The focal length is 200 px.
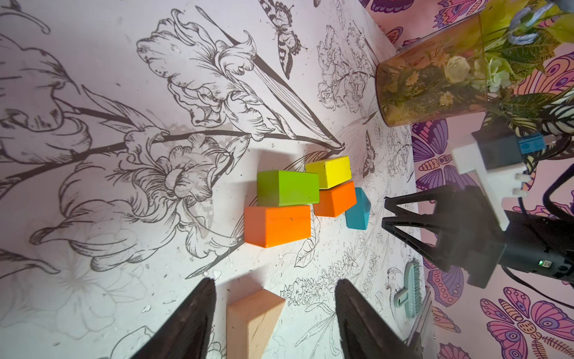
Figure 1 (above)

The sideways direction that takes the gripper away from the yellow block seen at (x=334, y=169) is left.
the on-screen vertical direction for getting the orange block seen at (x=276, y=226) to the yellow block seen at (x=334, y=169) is up
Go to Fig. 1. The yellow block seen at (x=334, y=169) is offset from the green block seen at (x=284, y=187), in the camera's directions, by 6.1 centimetres to the right, 1.8 centimetres up and 6.2 centimetres forward.
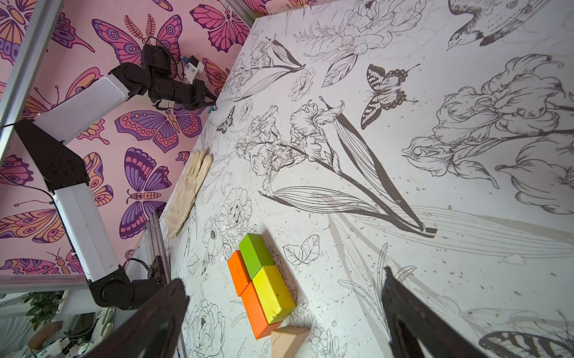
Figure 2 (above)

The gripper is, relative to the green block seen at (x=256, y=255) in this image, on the right.
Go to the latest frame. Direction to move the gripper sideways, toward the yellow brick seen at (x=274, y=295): left.
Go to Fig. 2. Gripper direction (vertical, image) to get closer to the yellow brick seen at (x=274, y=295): down.
